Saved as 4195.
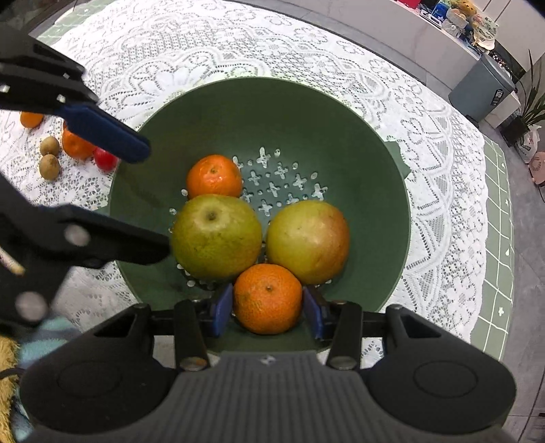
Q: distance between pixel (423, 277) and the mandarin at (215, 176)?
23.2 centimeters
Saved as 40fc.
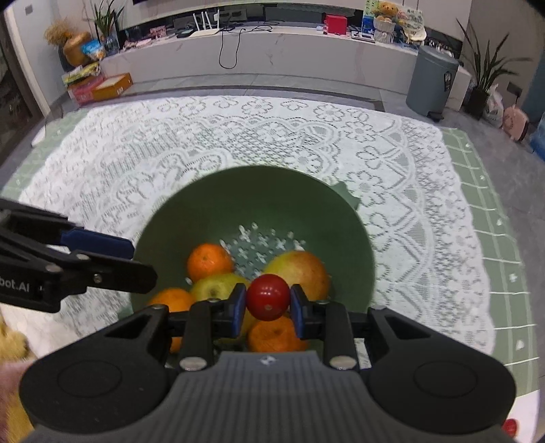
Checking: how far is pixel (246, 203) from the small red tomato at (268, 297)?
15.3 centimeters
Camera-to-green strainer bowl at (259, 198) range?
26.9 centimeters
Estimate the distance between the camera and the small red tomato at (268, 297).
13.7 centimeters
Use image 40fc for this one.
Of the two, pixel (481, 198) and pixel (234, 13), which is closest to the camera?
pixel (481, 198)
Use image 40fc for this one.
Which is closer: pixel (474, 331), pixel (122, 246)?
pixel (122, 246)
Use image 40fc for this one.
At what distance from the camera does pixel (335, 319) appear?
8.5 centimeters
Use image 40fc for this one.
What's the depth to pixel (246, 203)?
27.4 centimeters
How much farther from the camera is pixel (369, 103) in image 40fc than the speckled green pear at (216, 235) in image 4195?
111.7 centimeters
